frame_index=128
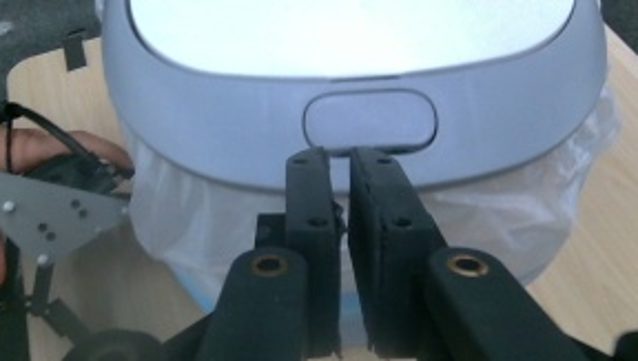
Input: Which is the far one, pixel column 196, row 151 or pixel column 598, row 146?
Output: Pixel column 598, row 146 sits farther back.
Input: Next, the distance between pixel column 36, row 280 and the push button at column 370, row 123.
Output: Estimated: 10.8 in.
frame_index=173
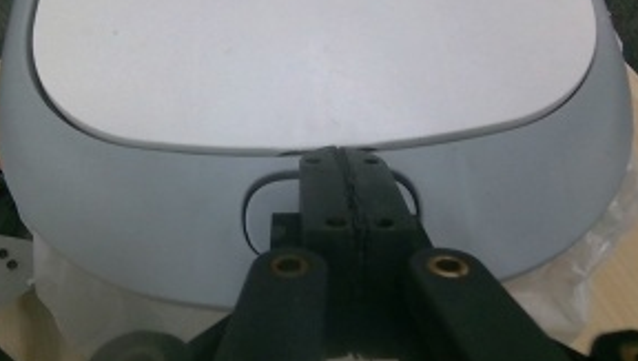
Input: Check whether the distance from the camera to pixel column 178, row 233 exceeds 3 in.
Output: yes
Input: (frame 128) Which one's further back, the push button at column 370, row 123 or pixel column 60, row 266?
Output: Pixel column 60, row 266 is deeper.
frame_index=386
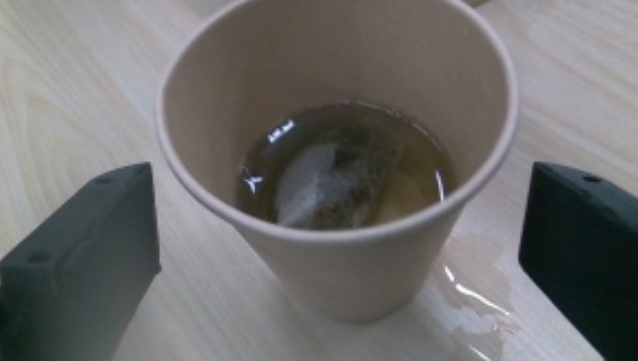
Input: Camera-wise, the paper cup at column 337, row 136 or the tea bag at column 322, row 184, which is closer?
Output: That would be the tea bag.
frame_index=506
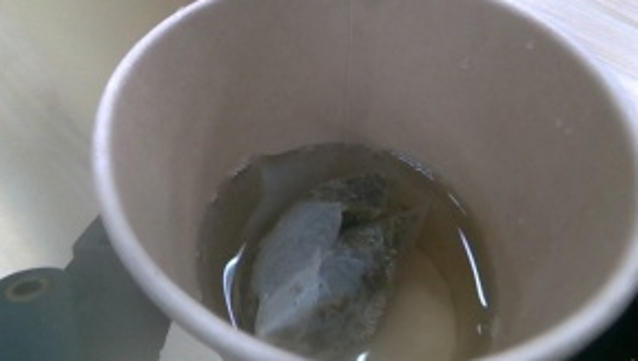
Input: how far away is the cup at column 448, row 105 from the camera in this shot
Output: Roughly 4.2 in.
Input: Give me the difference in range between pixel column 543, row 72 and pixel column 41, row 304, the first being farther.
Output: My estimate is 0.9 in.
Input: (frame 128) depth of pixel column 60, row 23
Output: I'd estimate 54.1 in.
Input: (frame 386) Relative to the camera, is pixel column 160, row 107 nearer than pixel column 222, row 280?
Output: yes
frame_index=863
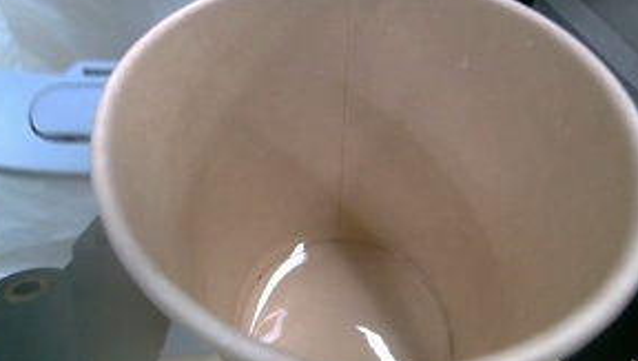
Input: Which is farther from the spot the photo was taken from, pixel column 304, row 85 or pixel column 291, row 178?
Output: That would be pixel column 291, row 178.
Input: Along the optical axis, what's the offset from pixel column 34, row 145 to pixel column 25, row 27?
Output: 4.0 in farther.
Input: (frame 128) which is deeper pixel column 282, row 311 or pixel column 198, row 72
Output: That's pixel column 198, row 72.
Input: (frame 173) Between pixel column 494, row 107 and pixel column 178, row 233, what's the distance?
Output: About 3.4 in apart.
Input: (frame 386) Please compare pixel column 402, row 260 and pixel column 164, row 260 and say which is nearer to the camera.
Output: The closer one is pixel column 402, row 260.
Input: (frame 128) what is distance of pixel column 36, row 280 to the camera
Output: Around 12.3 in.
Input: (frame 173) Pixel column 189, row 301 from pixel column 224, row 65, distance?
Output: Estimated: 2.5 in.
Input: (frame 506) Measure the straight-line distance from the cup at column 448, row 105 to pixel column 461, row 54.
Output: It's about 0.6 in.
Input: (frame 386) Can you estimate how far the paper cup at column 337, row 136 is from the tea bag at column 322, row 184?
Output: 1.0 in
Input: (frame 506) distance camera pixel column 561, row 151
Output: The depth is 3.3 in.
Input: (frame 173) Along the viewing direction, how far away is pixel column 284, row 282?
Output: 2.6 in, roughly.
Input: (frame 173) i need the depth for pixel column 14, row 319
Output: The depth is 13.4 in.
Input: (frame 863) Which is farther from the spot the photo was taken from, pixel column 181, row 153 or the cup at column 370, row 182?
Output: Probably the cup at column 370, row 182.
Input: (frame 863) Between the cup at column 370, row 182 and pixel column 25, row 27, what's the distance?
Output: About 8.7 in.
